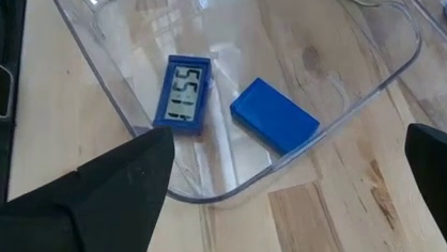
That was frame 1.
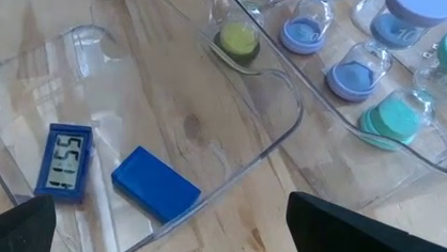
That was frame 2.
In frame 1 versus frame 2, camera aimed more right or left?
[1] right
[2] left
2
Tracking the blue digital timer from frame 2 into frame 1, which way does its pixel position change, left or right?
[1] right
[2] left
1
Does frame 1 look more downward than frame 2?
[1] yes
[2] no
1
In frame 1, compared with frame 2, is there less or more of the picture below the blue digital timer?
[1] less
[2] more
2
